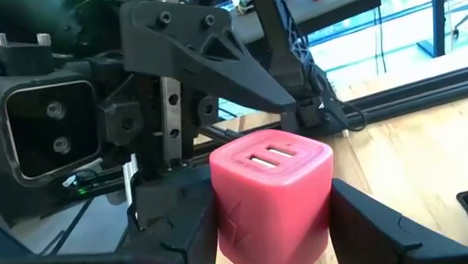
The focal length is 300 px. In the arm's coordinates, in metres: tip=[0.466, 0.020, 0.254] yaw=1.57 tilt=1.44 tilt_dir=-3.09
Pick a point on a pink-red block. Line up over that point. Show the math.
Pink-red block: at (270, 203)
Spot straight below the gripper: (278, 192)
Error right in the picture ≈ 0.000 m
Error up in the picture ≈ -0.021 m
Picture right, in the arm's axes = (cos(yaw), sin(yaw)) = (cos(1.57), sin(1.57)) = (0.001, 1.000)
Picture up, in the arm's axes = (-sin(yaw), cos(yaw)) = (-1.000, 0.001)
Move = error right * picture right + error up * picture up = 0.000 * (0.001, 1.000) + (-0.021) * (-1.000, 0.001) = (0.021, 0.000) m
New position = tip + move = (0.466, 0.020) + (0.021, 0.000) = (0.487, 0.020) m
Distance to move = sqrt(0.021^2 + 0.000^2) = 0.021 m
Lined up before moving (within 0.02 m)? 0.021 >= 0.02, so no
